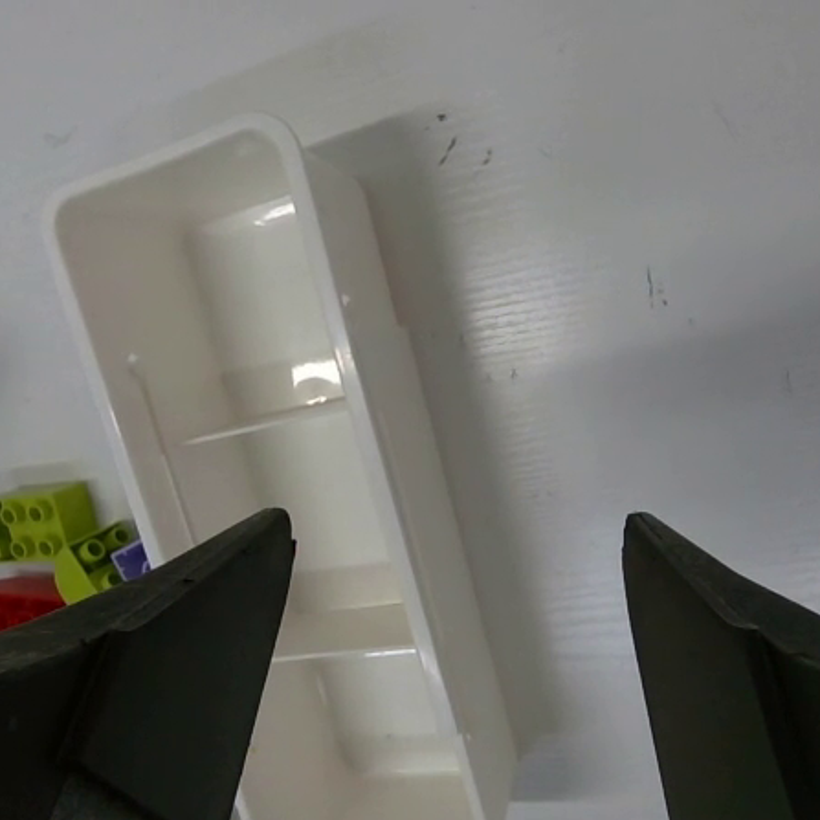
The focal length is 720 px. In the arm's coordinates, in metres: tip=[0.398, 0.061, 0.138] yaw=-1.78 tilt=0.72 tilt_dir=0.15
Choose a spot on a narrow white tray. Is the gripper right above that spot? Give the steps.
Narrow white tray: pixel (107, 202)
Going straight down, the gripper lands at: (564, 424)
Offset right in the image: about -0.142 m
Offset up in the image: about 0.076 m
Image right, in the arm's axes = (cos(yaw), sin(yaw)) = (cos(-1.78), sin(-1.78)) = (-0.208, -0.978)
Image up, in the arm's axes = (-sin(yaw), cos(yaw)) = (0.978, -0.208)
Move = offset right * image right + offset up * image up = -0.142 * (-0.208, -0.978) + 0.076 * (0.978, -0.208) = (0.104, 0.123) m
New position = tip + move = (0.398, 0.061) + (0.104, 0.123) = (0.502, 0.184) m
Length of the move = sqrt(0.104^2 + 0.123^2) = 0.161 m
Lined up (within 0.02 m)? 0.161 >= 0.02, so no
